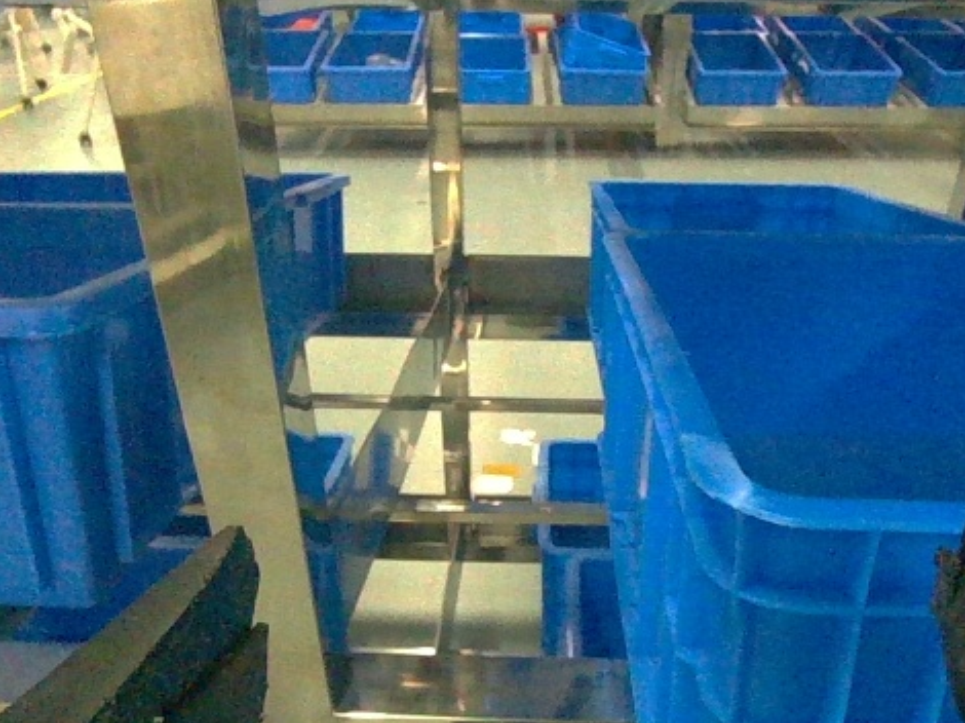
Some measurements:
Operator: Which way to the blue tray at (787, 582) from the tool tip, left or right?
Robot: right
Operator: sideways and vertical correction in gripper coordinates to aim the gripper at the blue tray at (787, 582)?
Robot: right by 6.0 centimetres, down by 9.4 centimetres
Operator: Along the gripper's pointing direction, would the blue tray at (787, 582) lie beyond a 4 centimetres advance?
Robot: yes
